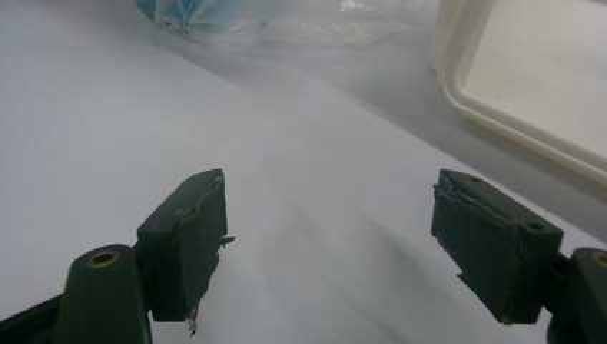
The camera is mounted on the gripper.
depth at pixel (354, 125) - 16 cm
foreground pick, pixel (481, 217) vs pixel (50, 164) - Pixel (481, 217)
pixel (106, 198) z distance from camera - 14 cm
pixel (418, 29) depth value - 22 cm
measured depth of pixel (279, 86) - 18 cm
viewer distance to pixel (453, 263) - 12 cm
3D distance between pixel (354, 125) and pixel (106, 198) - 12 cm
